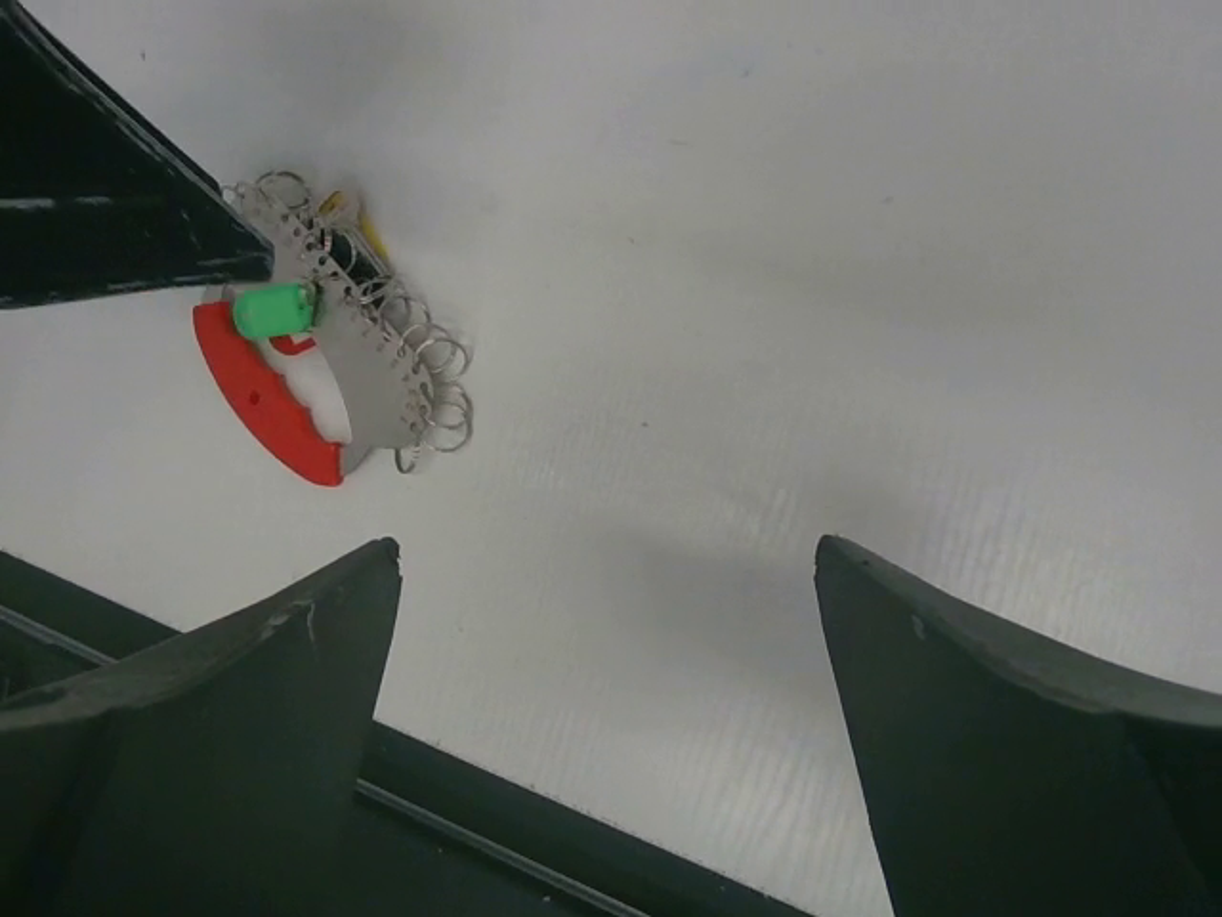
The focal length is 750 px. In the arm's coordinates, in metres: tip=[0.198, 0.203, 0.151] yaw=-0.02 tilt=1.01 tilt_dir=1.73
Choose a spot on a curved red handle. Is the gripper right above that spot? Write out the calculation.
Curved red handle: at (252, 386)
Going straight down, the gripper lands at: (716, 548)
Offset right in the picture: about -0.213 m
Offset up in the picture: about 0.075 m
Picture right, in the arm's axes = (cos(yaw), sin(yaw)) = (cos(-0.02), sin(-0.02)) = (1.000, -0.020)
Picture up, in the arm's axes = (-sin(yaw), cos(yaw)) = (0.020, 1.000)
Move = offset right * picture right + offset up * picture up = -0.213 * (1.000, -0.020) + 0.075 * (0.020, 1.000) = (-0.211, 0.079) m
Goal = tip + move = (0.198, 0.203) + (-0.211, 0.079) = (-0.013, 0.282) m
Distance to move = sqrt((-0.211)^2 + 0.079^2) = 0.225 m
Lined up (within 0.02 m)? 0.225 >= 0.02, so no
